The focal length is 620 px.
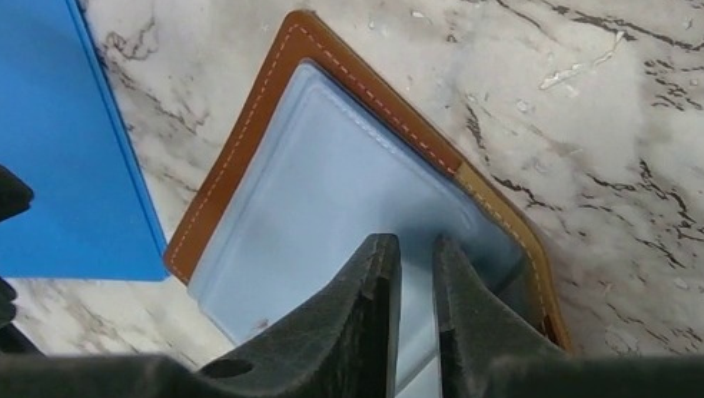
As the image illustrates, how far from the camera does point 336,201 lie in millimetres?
168

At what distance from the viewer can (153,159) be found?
0.22m

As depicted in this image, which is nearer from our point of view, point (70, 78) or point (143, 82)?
point (143, 82)

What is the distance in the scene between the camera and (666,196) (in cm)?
11.6

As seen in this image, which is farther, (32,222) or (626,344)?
(32,222)

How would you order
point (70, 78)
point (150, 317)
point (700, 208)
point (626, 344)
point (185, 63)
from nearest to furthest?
1. point (700, 208)
2. point (626, 344)
3. point (185, 63)
4. point (70, 78)
5. point (150, 317)

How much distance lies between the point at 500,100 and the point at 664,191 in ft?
0.13

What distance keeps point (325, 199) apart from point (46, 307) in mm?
210

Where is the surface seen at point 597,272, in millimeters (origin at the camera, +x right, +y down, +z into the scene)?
(54, 16, 131)

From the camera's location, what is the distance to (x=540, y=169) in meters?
0.13

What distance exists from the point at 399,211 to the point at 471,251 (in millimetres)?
21

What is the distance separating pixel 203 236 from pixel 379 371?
0.360 ft

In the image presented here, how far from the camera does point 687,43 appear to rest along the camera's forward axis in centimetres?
10.3

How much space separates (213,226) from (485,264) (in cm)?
9.5

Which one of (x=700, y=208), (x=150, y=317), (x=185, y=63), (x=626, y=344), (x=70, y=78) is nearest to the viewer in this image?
(x=700, y=208)

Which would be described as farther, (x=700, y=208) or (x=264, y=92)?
(x=264, y=92)

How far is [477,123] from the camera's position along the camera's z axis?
13.7 cm

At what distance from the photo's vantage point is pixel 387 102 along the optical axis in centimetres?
14.9

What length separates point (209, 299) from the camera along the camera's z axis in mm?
216

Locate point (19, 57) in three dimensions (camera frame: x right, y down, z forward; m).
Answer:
(-0.119, -0.051, 0.239)

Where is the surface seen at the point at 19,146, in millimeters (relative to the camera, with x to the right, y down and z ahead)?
(-130, -21, 263)

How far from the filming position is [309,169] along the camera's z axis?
17.0cm
